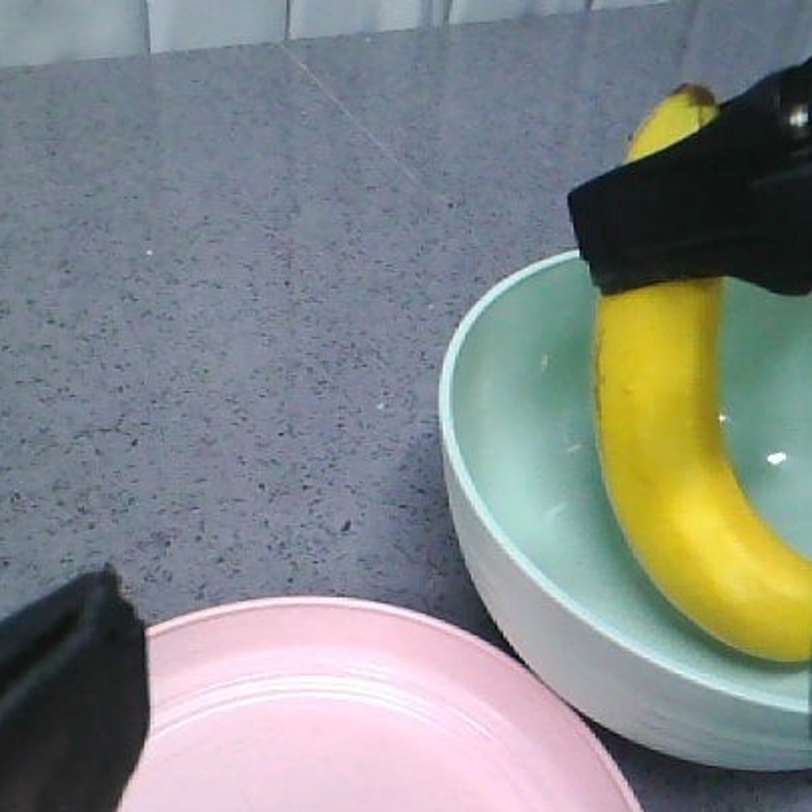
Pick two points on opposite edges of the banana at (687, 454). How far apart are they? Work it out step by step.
True span ≈ 12.2 cm
Edges: (630, 291), (757, 655)
Span in pixels = √((757 - 630)² + (655 - 291)²) = 386 px
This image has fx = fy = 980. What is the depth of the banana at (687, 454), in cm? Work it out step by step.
Depth = focal length · true span / span in pixels = 980 · 12.2 / 386 = 31.0 cm
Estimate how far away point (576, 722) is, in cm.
29.5
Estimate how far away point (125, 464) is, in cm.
37.3
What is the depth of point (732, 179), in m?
0.241
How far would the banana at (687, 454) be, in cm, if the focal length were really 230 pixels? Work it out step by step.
Depth = focal length · true span / span in pixels = 230 · 12.2 / 386 = 7.3 cm
